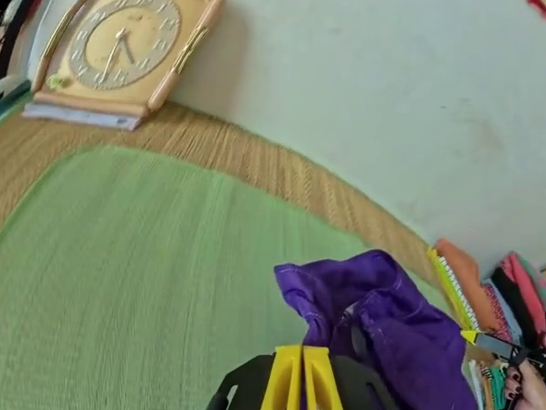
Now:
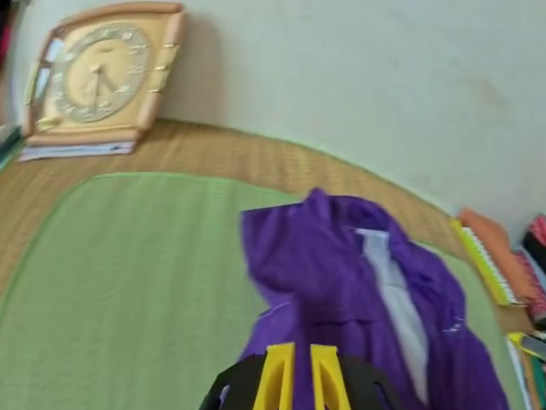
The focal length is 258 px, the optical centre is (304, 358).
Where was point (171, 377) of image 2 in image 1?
[162, 371]
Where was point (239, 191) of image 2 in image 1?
[240, 190]
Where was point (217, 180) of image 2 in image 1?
[220, 176]
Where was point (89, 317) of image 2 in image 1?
[78, 297]
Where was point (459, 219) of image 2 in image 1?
[435, 248]
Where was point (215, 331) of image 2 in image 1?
[209, 328]
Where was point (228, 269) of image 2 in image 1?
[225, 268]
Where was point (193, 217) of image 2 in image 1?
[194, 209]
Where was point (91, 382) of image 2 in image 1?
[75, 368]
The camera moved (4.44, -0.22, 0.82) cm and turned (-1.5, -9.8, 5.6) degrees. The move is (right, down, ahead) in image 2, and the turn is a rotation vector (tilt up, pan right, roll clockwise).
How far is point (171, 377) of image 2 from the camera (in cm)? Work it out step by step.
In image 1: (162, 371)
Lens distortion: too large to triangulate
Depth ≈ 27.1 cm
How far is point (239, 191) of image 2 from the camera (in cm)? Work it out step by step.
In image 1: (240, 190)
Lens distortion: too large to triangulate
Depth ≈ 41.5 cm
